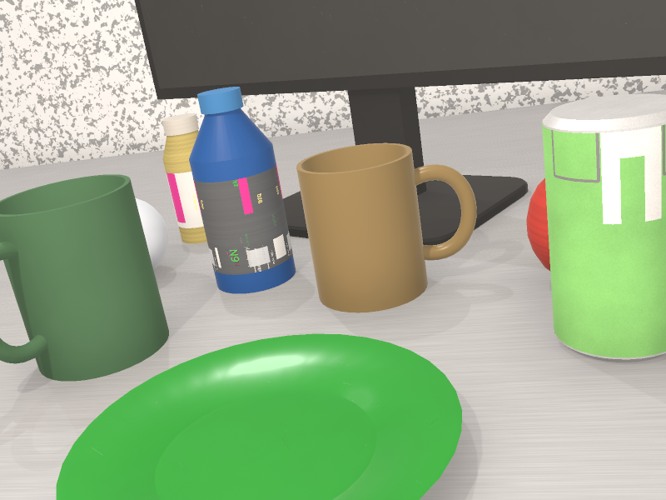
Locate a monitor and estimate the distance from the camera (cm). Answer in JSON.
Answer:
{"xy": [397, 61], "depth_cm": 59.2}

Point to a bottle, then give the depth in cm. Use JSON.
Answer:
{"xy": [240, 197], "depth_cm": 49.8}

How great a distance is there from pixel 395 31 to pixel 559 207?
28.7 centimetres

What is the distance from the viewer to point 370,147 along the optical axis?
49.5 cm

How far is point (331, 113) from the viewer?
1.072 m

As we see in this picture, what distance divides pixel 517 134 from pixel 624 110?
1.783 feet

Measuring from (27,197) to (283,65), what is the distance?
0.292 meters

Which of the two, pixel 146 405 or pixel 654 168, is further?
pixel 146 405

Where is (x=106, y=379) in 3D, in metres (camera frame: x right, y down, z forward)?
(-0.134, 0.077, 0.429)

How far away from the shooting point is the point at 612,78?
98.6 centimetres

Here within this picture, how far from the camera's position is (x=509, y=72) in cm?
53.5

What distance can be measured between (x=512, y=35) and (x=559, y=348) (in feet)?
0.823

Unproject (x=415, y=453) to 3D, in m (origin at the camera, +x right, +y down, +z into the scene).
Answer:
(0.034, 0.083, 0.297)

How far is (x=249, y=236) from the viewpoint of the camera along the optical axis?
0.508 metres

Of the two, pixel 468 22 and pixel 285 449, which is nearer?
pixel 285 449

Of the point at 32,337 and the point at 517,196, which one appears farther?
the point at 517,196

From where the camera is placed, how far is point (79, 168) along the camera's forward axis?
110.1 centimetres

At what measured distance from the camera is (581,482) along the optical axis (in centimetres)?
28.4

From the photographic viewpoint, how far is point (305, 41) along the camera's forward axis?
2.118 feet
